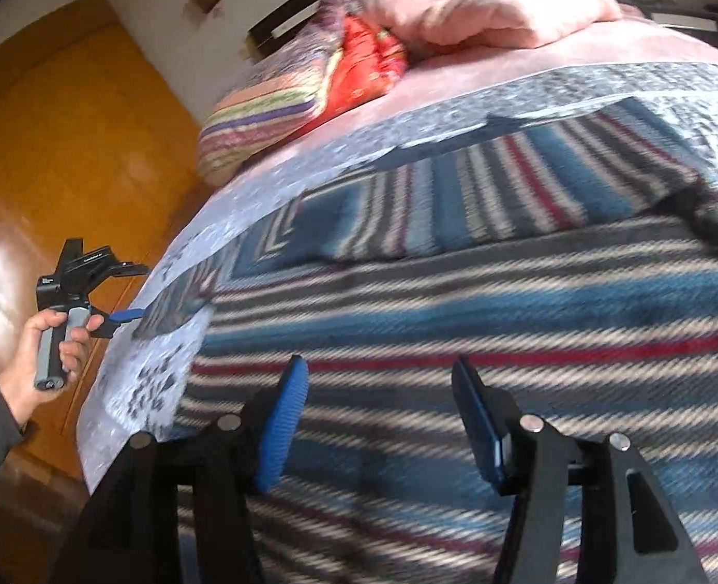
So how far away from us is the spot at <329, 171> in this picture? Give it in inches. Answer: Approximately 18.9 in
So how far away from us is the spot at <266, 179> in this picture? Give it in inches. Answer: Approximately 25.7 in
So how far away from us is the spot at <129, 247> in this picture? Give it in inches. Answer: Approximately 61.7 in
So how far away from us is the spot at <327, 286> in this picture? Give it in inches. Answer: Approximately 11.0 in
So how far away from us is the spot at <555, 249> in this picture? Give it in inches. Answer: Approximately 6.9 in
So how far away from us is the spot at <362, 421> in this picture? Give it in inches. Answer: Approximately 7.1 in
